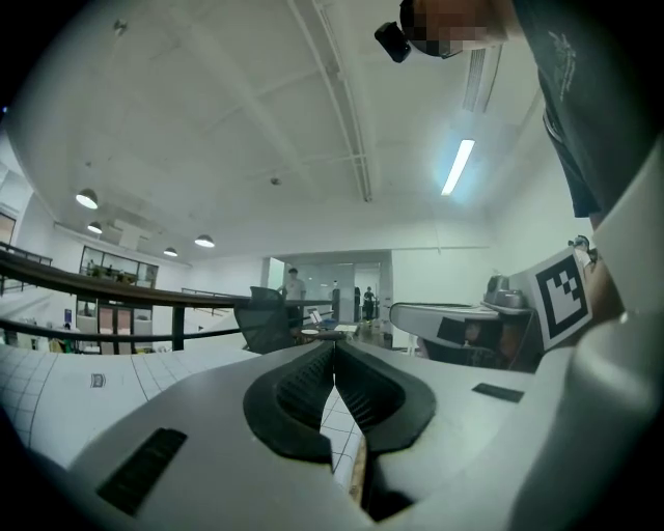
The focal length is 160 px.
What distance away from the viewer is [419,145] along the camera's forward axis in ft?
6.717

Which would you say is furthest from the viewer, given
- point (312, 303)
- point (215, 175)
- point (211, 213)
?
point (211, 213)

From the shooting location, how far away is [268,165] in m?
2.655

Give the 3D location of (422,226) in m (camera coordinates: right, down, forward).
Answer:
(2.022, -0.859, 3.155)

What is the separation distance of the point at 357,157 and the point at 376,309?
4020 mm

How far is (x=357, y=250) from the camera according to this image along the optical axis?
11.385 ft

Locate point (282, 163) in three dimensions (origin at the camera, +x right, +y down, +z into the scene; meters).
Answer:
(-0.946, -1.965, 2.639)

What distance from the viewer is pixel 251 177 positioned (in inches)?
114.95

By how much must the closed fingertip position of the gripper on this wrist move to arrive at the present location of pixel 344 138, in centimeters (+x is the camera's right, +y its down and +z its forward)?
(18.8, -195.7, 186.1)

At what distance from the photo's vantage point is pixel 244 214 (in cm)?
408.9

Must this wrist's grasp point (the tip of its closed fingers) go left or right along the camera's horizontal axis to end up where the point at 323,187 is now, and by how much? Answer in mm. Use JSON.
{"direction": "left", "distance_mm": 206}

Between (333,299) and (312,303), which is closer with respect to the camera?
(312,303)

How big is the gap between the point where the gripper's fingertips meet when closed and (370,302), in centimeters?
477.1

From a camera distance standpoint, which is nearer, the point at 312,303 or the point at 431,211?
the point at 312,303

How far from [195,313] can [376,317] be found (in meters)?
6.148

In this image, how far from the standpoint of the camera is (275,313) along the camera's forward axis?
115.1 centimetres

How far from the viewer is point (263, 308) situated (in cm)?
105.8

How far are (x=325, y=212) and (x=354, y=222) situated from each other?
78.8 centimetres

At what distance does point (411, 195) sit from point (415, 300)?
7.949ft

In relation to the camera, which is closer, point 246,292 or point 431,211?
point 431,211

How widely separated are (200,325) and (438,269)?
278.55 inches

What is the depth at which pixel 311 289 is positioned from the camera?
5011mm

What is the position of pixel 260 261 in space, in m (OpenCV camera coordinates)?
(-1.957, -0.088, 4.106)

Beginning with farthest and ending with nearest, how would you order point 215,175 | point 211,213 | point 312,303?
point 211,213, point 215,175, point 312,303

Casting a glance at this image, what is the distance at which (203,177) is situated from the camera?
261.2 centimetres

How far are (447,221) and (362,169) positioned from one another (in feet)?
7.352

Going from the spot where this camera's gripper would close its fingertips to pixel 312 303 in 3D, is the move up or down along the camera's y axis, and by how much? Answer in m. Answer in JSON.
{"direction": "down", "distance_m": 0.472}
